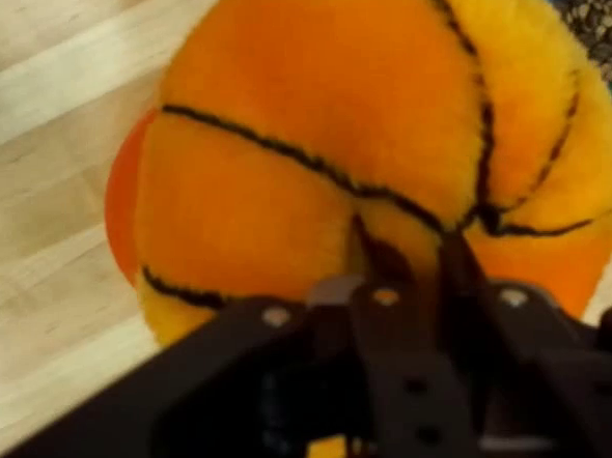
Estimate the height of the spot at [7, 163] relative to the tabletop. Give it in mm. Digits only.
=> 0
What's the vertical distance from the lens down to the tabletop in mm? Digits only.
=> 298
